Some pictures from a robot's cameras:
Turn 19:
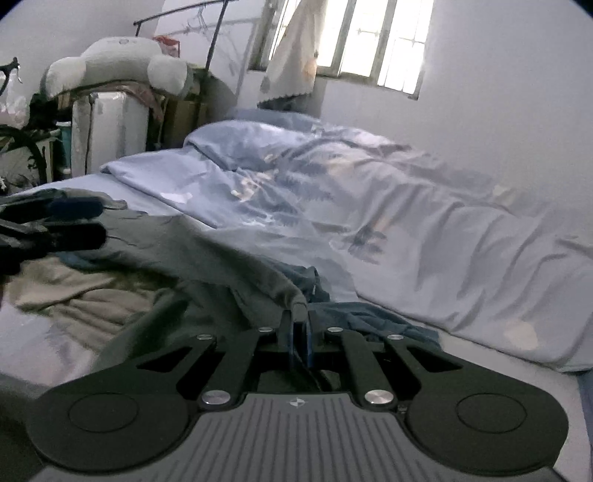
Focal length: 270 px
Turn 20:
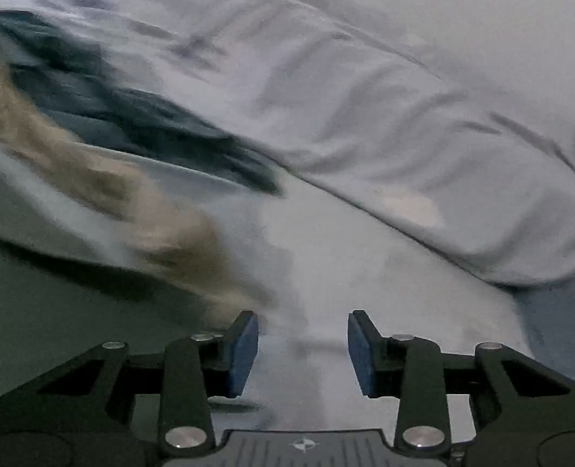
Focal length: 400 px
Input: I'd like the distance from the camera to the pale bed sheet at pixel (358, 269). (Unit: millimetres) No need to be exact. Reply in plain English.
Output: Maybe 431 mm.
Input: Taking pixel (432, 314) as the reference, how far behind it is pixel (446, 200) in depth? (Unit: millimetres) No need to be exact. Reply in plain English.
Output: Pixel (446, 200) is 212 mm farther back.
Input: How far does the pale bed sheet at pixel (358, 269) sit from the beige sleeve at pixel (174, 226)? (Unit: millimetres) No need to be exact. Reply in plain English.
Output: I get 242 mm.
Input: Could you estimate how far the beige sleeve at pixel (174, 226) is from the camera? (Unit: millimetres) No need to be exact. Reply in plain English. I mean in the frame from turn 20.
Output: 242 mm.
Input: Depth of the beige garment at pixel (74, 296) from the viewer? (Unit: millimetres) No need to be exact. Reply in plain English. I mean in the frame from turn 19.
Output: Close to 289 mm.
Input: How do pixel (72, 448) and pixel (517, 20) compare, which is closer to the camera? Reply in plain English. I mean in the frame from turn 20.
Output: Pixel (72, 448) is nearer the lens.
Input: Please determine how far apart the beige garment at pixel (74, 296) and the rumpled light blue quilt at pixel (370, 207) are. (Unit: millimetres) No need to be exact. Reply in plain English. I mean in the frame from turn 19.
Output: That's roughly 674 mm.
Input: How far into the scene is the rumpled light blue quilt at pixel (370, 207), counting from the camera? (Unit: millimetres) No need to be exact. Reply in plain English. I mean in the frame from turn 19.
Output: The rumpled light blue quilt at pixel (370, 207) sits about 704 mm away.
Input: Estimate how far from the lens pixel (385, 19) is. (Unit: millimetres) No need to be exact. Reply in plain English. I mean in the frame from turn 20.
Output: It's roughly 925 mm from the lens.
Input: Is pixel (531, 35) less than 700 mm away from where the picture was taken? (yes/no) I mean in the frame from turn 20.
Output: no
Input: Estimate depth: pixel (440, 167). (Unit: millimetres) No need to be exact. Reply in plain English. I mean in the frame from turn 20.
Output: Roughly 679 mm from the viewpoint.
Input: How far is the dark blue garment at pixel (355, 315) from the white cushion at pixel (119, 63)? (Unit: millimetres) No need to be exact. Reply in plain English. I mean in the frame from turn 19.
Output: roughly 1379 mm
